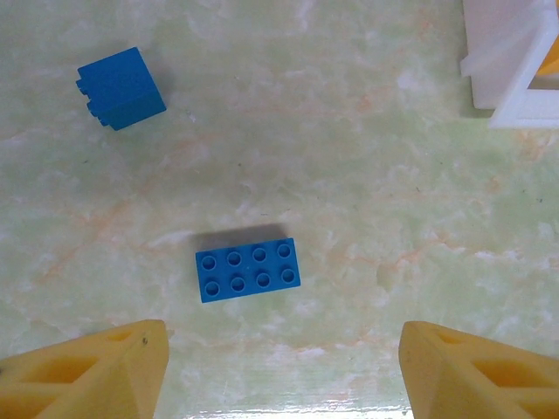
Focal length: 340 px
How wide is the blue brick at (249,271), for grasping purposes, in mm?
31 mm

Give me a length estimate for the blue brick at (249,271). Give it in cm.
6.4 cm

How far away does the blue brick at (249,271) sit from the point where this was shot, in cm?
21.9 cm

